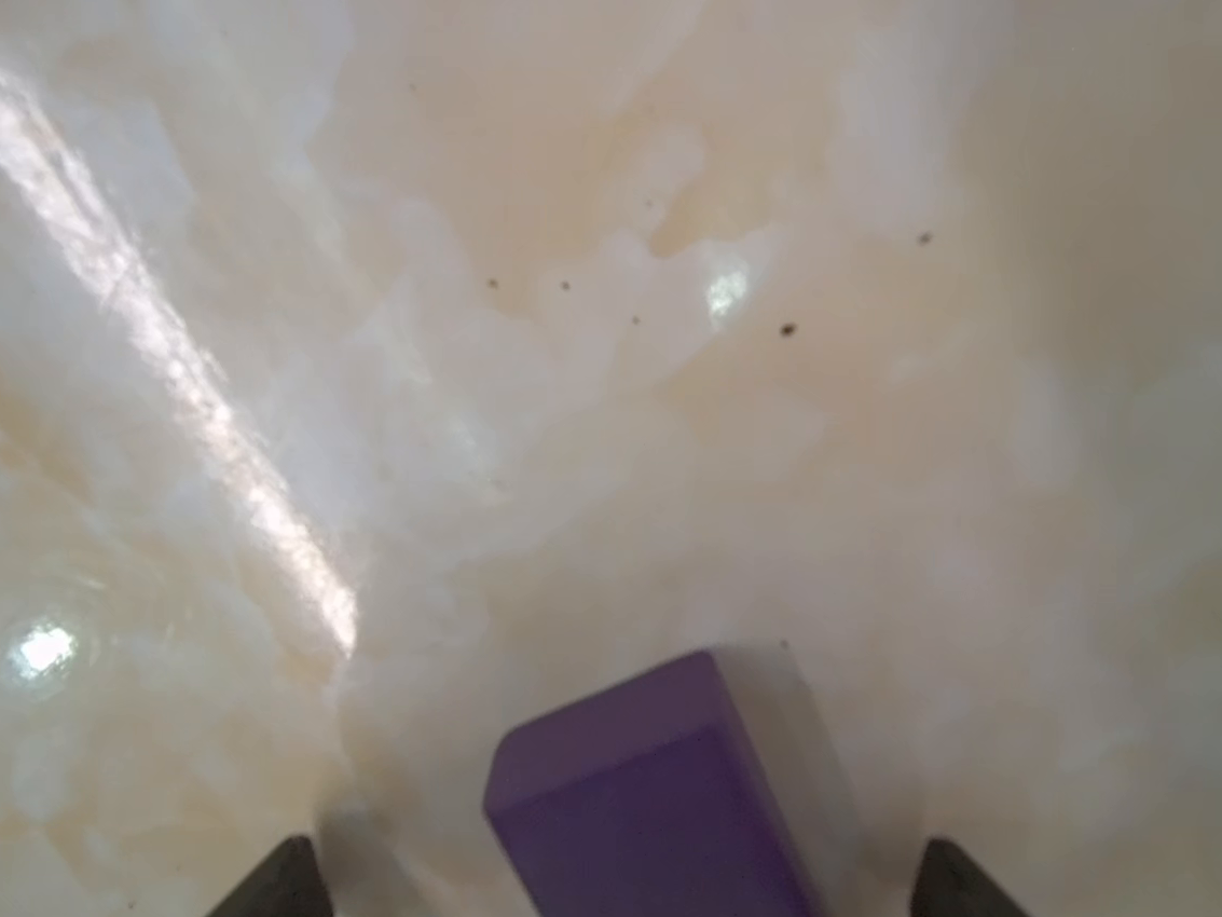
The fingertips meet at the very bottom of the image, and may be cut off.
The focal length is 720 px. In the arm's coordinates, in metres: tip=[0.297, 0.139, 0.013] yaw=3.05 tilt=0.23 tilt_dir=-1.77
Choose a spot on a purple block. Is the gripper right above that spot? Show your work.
Purple block: pixel (632, 815)
Where the gripper would land: (632, 900)
Gap right in the image ≈ -0.001 m
Gap up in the image ≈ 0.018 m
Image right, in the arm's axes = (cos(yaw), sin(yaw)) = (cos(3.05), sin(3.05)) = (-0.996, 0.091)
Image up, in the arm's axes = (-sin(yaw), cos(yaw)) = (-0.091, -0.996)
Move = gap right · image right + gap up · image up = -0.001 · (-0.996, 0.091) + 0.018 · (-0.091, -0.996) = (-0.001, -0.018) m
New position = tip + move = (0.297, 0.139) + (-0.001, -0.018) = (0.296, 0.121) m
Length of the move = √((-0.001)² + (-0.018)²) = 0.018 m
Lined up (within 0.02 m)? 0.018 < 0.02, so yes
